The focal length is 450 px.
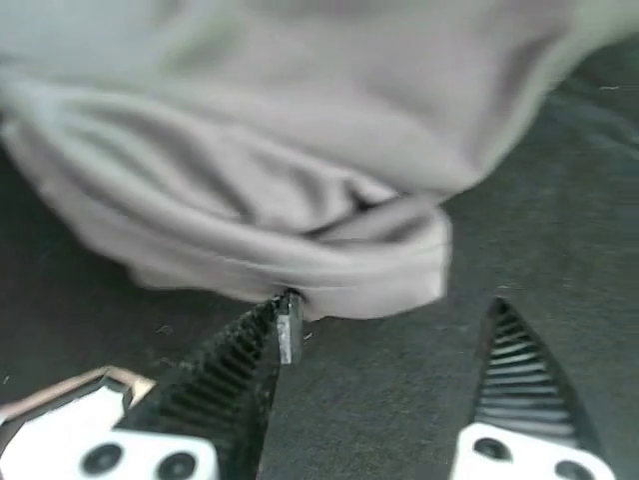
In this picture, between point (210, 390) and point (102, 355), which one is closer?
point (210, 390)

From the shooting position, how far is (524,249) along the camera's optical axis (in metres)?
0.194

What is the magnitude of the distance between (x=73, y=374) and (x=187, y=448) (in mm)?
160

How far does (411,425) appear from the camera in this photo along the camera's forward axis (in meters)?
0.225

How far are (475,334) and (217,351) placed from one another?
14.2 centimetres

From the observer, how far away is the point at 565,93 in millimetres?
172

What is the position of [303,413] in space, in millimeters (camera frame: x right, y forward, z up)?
(-5, 218, -86)

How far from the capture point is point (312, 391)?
0.703 ft

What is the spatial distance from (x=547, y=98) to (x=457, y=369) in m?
0.124

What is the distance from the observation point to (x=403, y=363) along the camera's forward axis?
211 mm

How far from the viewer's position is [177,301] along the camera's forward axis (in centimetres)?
19.7

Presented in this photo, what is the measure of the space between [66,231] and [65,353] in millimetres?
59

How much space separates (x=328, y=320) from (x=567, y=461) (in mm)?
130

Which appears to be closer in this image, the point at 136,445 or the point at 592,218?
the point at 136,445

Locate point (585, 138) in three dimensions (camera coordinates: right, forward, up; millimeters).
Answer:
(106, 178, 38)

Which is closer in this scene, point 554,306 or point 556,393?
point 556,393

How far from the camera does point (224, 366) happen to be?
0.101 metres

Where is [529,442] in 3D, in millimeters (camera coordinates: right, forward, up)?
(37, 78, -36)

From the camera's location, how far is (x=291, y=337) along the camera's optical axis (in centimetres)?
12.7

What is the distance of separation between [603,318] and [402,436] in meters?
0.110

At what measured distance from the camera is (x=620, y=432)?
0.234 meters
